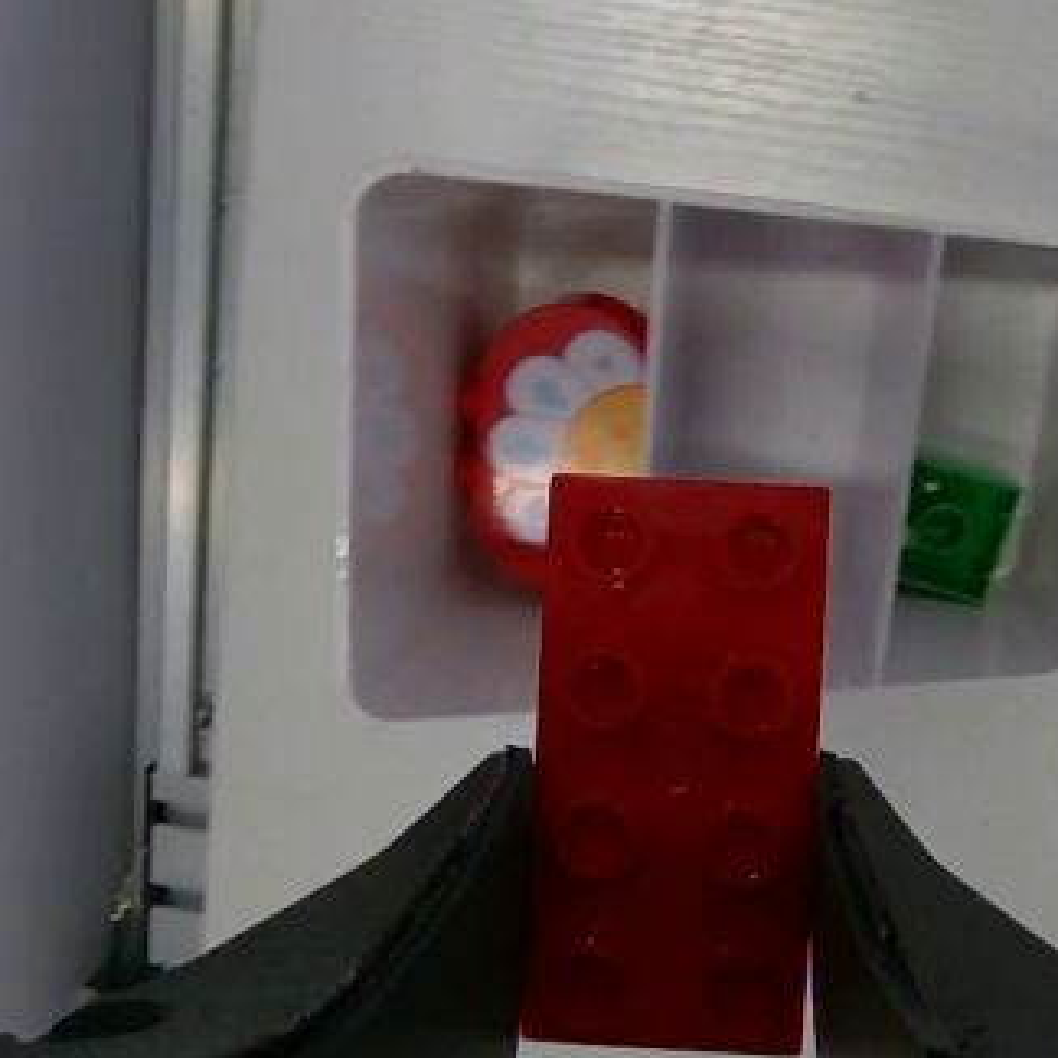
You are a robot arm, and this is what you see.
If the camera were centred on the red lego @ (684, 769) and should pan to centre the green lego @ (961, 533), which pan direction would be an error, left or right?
left
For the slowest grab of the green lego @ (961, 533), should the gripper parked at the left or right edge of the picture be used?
left
